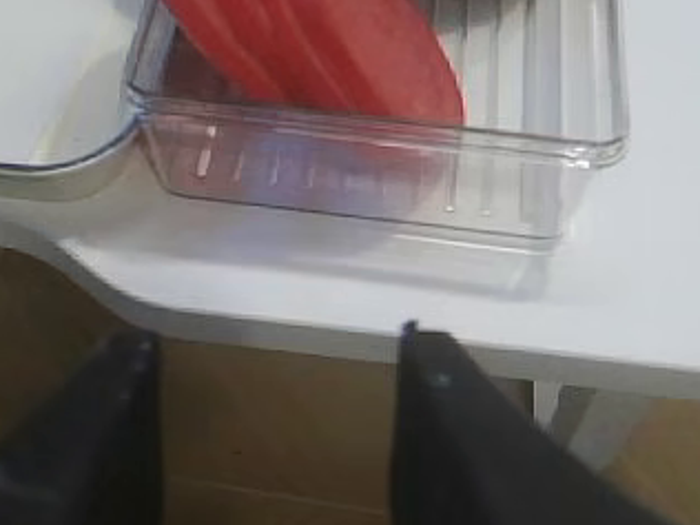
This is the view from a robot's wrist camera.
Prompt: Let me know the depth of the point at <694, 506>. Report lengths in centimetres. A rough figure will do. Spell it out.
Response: One hundred ten centimetres.

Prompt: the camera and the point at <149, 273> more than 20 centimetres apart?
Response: Yes.

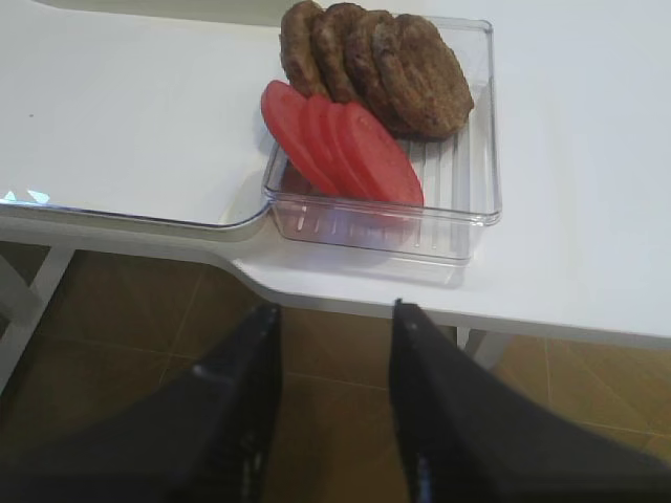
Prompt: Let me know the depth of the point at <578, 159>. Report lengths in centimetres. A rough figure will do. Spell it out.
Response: Thirty-eight centimetres.

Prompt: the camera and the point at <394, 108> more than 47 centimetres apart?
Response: No.

